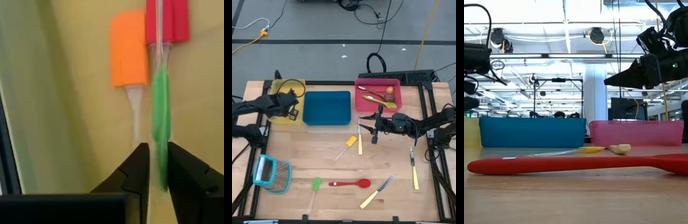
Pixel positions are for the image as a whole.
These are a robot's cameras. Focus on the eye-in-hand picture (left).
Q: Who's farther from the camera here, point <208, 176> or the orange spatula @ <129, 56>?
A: orange spatula @ <129, 56>
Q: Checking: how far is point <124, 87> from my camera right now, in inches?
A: 6.4
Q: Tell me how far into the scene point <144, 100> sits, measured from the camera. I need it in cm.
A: 15.5
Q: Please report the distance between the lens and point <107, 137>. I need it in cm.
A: 16.8
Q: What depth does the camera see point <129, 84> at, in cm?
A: 15.5
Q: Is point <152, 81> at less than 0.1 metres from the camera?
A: no
